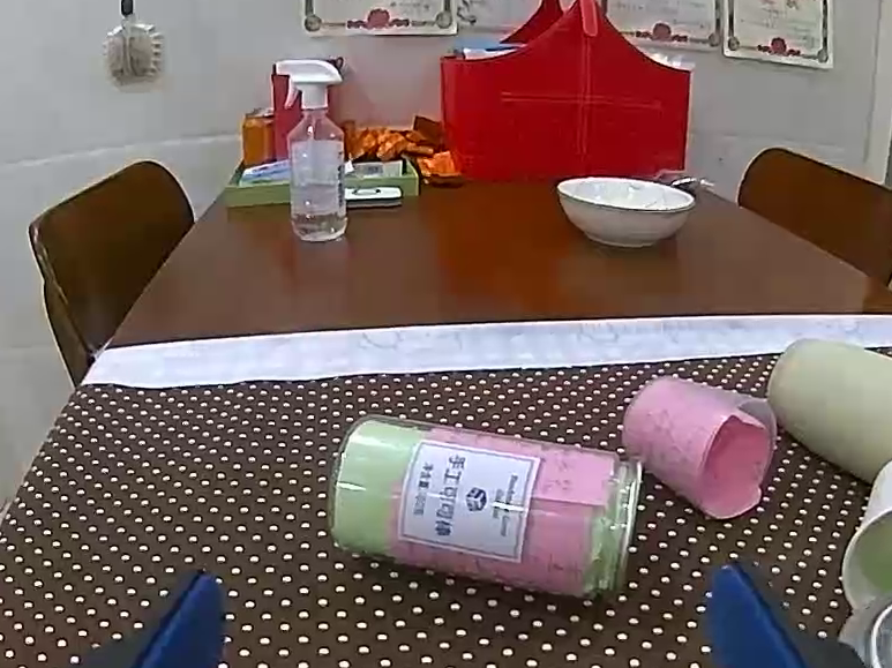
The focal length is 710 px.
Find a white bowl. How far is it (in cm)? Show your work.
Position in the image: (621, 214)
Opposite edges: (566, 212), (689, 212)
Size in the image = 689 - 566 = 123 px
True size ~ 14.6 cm
Distance from the camera = focal length * true size / size in the image = 710 * 14.6 / 123 = 84.3 cm
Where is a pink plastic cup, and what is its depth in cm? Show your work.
Position in the image: (691, 432)
Opposite edges: (680, 493), (715, 388)
Size in the image = sqrt((715 - 680)**2 + (493 - 388)**2) = 111 px
True size ~ 6.0 cm
Distance from the camera = focal length * true size / size in the image = 710 * 6.0 / 111 = 38.4 cm
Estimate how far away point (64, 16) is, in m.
1.025
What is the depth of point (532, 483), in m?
0.294
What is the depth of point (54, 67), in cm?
106.5
